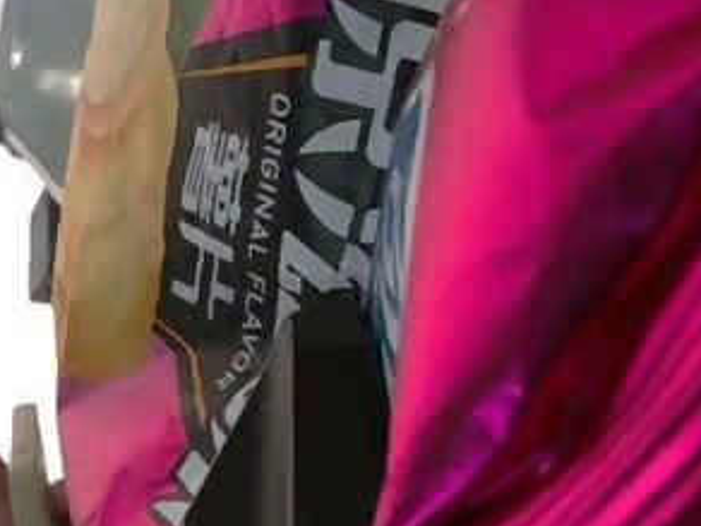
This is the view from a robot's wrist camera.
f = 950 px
Determine whether the surface at <169, 347> is positioned farther from the camera than the surface at <339, 222>.
[1] Yes [2] No
-> [1]
How long would a straight line from the surface at <339, 222> to the surface at <214, 58> be?
[1] 3 cm [2] 7 cm
-> [1]
What is the true 3D distance from the surface at <169, 347> to the surface at <212, 70>?
[1] 4 cm [2] 2 cm [3] 7 cm
-> [1]
